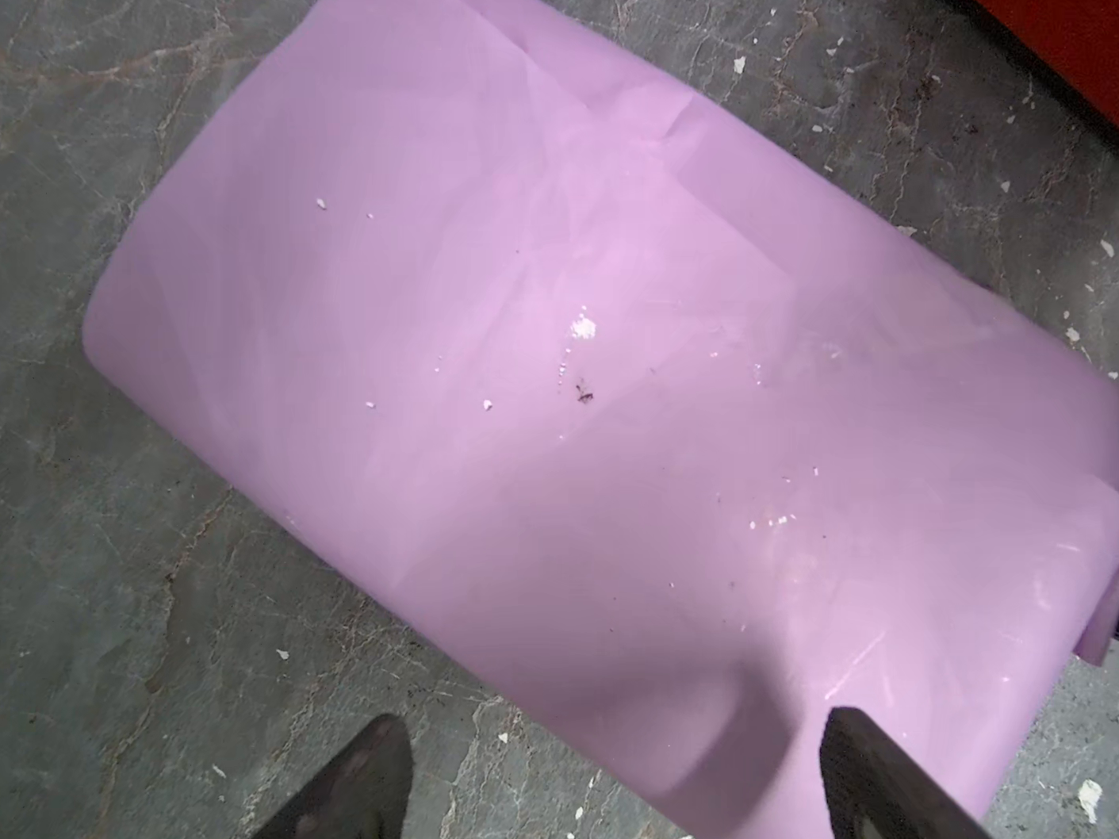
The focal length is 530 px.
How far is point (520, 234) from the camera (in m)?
0.116
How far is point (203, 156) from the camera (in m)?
0.109
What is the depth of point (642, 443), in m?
0.113
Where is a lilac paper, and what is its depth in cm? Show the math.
Location: (727, 480)
Endpoints: (213, 119), (1040, 704)
Size in pixels = √((1040 − 213)² + (704 − 119)²) = 1013 px
True size ≈ 20.5 cm
Distance from the camera = focal length × true size ÷ size in pixels = 530 × 20.5 ÷ 1013 = 10.7 cm
